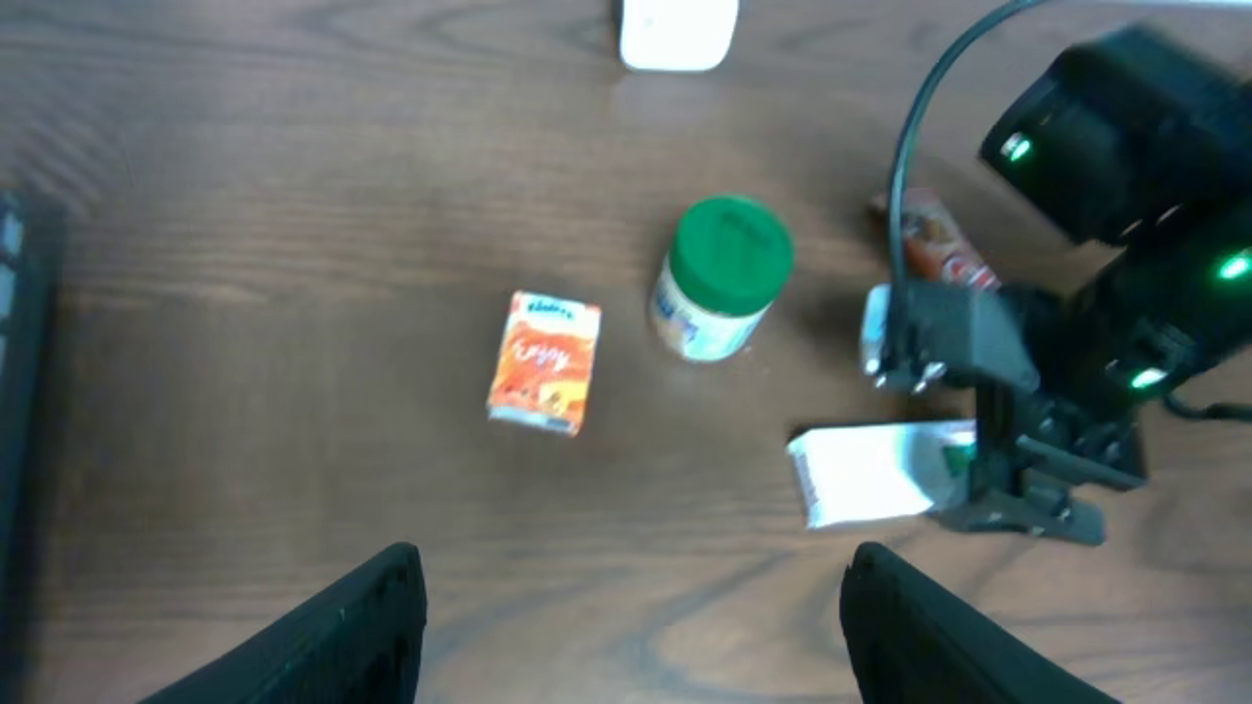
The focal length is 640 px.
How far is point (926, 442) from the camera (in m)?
0.385
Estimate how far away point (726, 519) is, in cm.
35.9
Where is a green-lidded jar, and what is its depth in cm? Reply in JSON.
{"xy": [732, 253], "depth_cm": 34.2}
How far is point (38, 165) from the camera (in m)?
0.389
